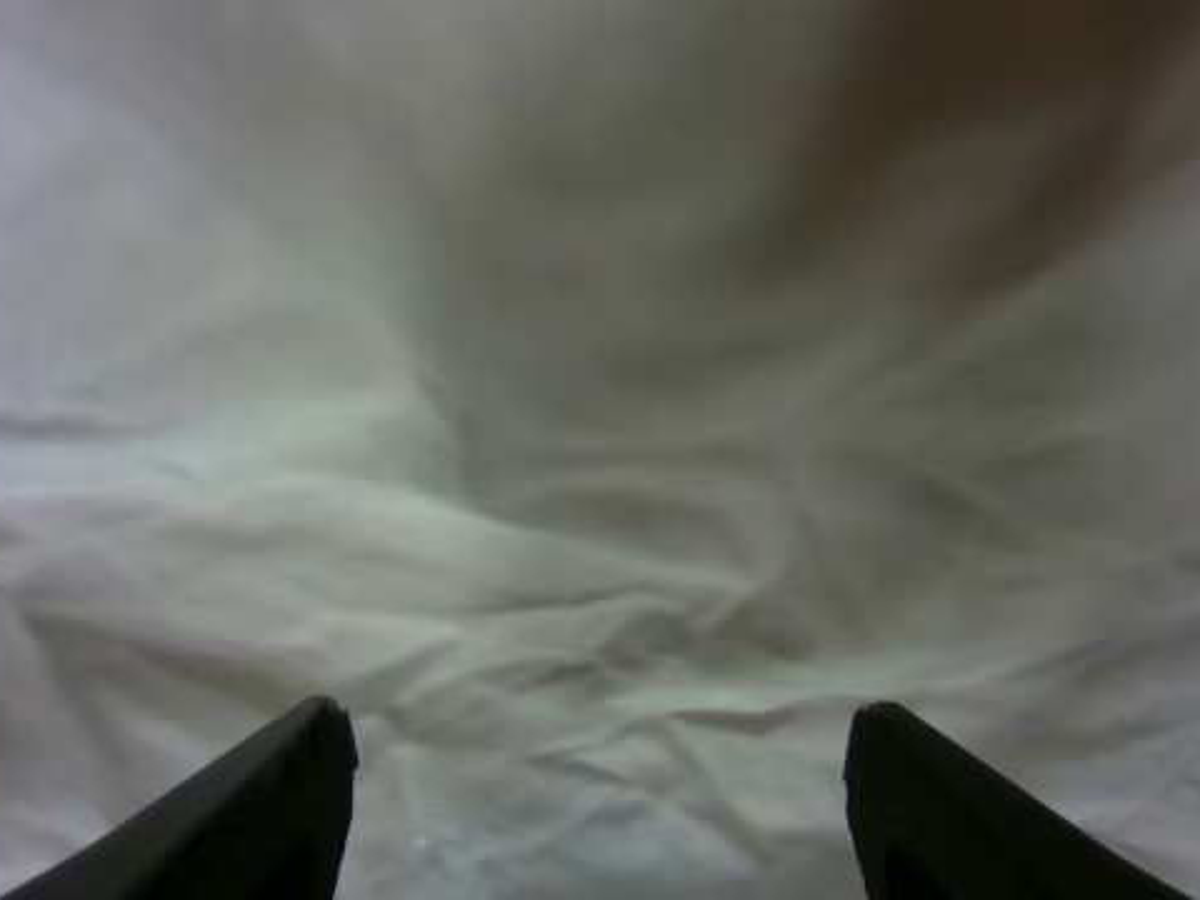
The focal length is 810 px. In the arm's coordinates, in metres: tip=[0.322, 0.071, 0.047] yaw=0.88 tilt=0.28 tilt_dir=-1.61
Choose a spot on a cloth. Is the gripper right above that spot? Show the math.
Cloth: at (623, 378)
Spot straight below the gripper: (671, 470)
Gap right in the picture ≈ -0.008 m
Gap up in the picture ≈ 0.016 m
Picture right, in the arm's axes = (cos(yaw), sin(yaw)) = (cos(0.88), sin(0.88)) = (0.637, 0.771)
Picture up, in the arm's axes = (-sin(yaw), cos(yaw)) = (-0.771, 0.637)
Move = gap right · picture right + gap up · picture up = -0.008 · (0.637, 0.771) + 0.016 · (-0.771, 0.637) = (-0.017, 0.004) m
Goal = tip + move = (0.322, 0.071) + (-0.017, 0.004) = (0.305, 0.075) m
Length of the move = √((-0.017)² + 0.004²) = 0.017 m
Lined up (within 0.02 m)? 0.017 < 0.02, so yes
